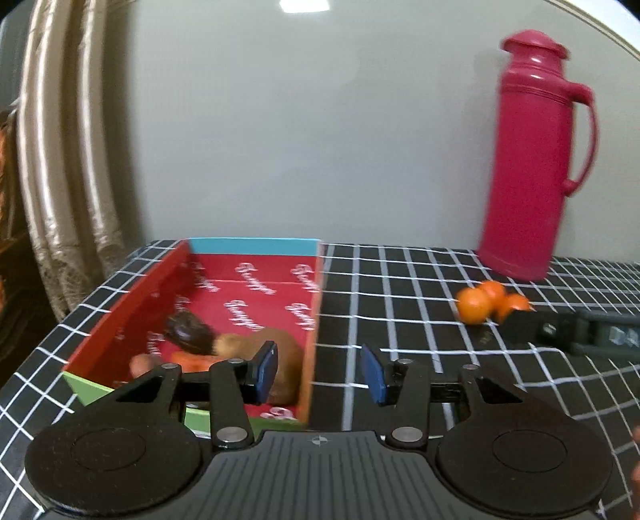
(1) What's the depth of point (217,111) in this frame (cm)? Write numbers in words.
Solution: Forty-four centimetres
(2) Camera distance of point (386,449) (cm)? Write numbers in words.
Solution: Six centimetres
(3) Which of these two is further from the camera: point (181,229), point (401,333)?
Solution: Point (181,229)
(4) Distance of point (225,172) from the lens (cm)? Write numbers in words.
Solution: Forty-nine centimetres
